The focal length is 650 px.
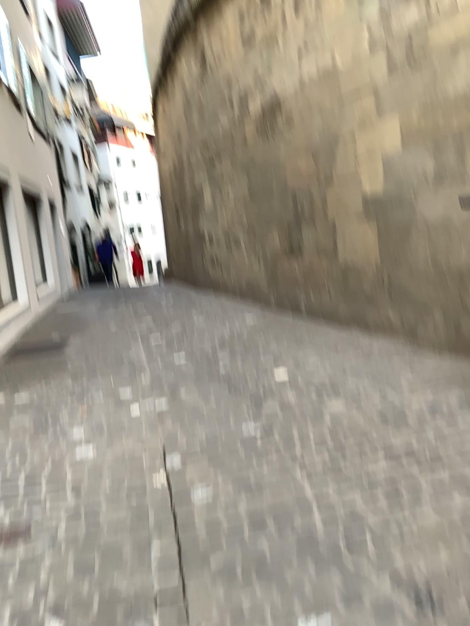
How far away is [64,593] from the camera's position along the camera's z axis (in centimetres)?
241

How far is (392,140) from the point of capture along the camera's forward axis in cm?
489

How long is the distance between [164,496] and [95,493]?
1.23 feet

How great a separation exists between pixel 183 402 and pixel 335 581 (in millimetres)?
2631

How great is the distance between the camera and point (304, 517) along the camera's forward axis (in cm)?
288

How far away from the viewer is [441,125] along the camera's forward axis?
4.35 m

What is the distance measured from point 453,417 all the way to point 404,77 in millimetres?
2474

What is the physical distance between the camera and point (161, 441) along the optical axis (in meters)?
4.06

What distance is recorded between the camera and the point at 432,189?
4510 millimetres

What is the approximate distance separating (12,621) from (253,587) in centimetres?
84

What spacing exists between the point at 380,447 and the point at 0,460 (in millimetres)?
2229

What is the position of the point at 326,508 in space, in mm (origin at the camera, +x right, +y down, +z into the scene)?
(406, 874, 2941)

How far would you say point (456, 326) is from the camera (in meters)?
4.49

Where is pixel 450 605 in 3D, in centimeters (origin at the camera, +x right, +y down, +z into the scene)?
(69, 94, 213)

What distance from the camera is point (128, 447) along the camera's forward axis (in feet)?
13.1

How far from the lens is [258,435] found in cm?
401

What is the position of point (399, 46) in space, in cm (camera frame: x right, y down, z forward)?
(122, -197, 471)
